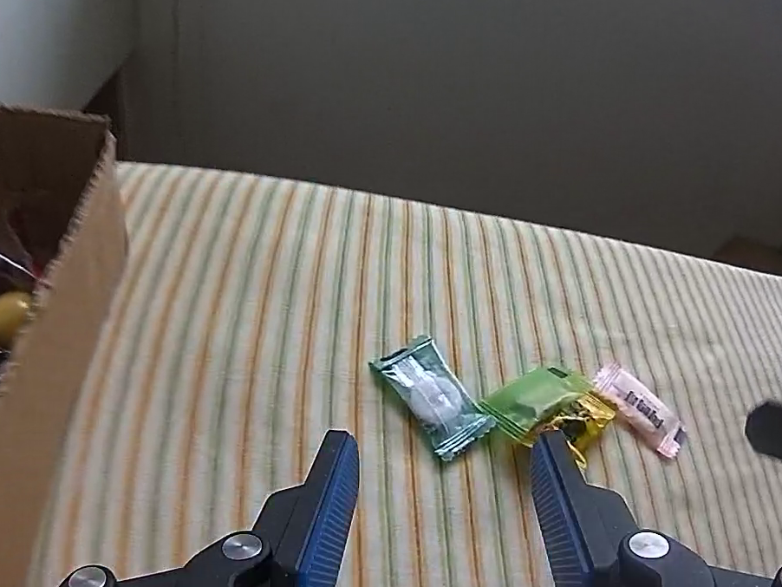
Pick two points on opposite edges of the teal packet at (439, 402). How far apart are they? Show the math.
Actual size ~ 4.4 cm
Edges: (399, 349), (471, 444)
Size in pixels = sqrt((471 - 399)**2 + (444 - 349)**2) = 119 px
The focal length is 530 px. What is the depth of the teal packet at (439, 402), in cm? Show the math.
Distance from the camera = focal length * actual size / size in pixels = 530 * 4.4 / 119 = 19.6 cm
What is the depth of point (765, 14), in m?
0.521
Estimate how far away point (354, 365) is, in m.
0.194
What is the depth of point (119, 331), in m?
0.173
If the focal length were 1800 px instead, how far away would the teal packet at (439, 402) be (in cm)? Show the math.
Distance from the camera = focal length * actual size / size in pixels = 1800 * 4.4 / 119 = 66.6 cm
